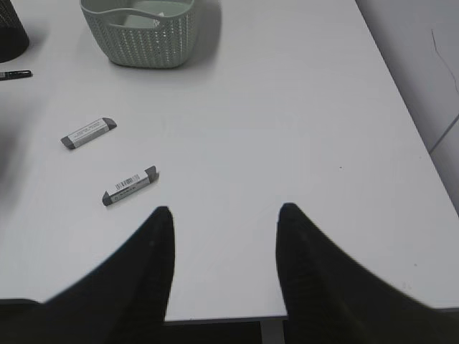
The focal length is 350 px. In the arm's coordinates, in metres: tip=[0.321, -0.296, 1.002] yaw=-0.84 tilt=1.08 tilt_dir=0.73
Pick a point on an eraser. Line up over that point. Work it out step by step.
Eraser: at (99, 127)
Spot straight below the gripper: below the image
Error right in the image ≈ -0.150 m
Error up in the image ≈ 0.240 m
Image right, in the arm's axes = (cos(yaw), sin(yaw)) = (cos(-0.84), sin(-0.84)) = (0.667, -0.745)
Image up, in the arm's axes = (-sin(yaw), cos(yaw)) = (0.745, 0.667)
Move = error right × image right + error up × image up = -0.150 × (0.667, -0.745) + 0.240 × (0.745, 0.667) = (0.079, 0.272) m
Target = tip + move = (0.321, -0.296) + (0.079, 0.272) = (0.400, -0.024) m
Distance to move = √(0.079² + 0.272²) = 0.283 m
Lined up already (within 0.02 m)? 0.283 ≥ 0.02, so no
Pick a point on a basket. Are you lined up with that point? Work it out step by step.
Basket: at (144, 34)
Spot straight below the gripper: below the image
Error right in the image ≈ -0.097 m
Error up in the image ≈ 0.345 m
Image right, in the arm's axes = (cos(yaw), sin(yaw)) = (cos(-0.84), sin(-0.84)) = (0.667, -0.745)
Image up, in the arm's axes = (-sin(yaw), cos(yaw)) = (0.745, 0.667)
Move = error right × image right + error up × image up = -0.097 × (0.667, -0.745) + 0.345 × (0.745, 0.667) = (0.192, 0.302) m
Target = tip + move = (0.321, -0.296) + (0.192, 0.302) = (0.513, 0.006) m
Distance to move = √(0.192² + 0.302²) = 0.358 m
Lined up (within 0.02 m)? 0.358 ≥ 0.02, so no
